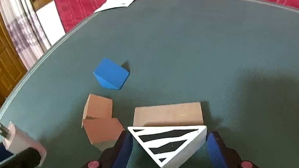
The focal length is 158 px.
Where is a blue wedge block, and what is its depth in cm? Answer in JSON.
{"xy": [112, 74], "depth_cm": 18.1}
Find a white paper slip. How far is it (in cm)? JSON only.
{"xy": [118, 2], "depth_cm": 44.8}
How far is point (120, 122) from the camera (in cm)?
15.0
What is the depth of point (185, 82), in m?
0.17
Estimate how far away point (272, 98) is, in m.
0.14
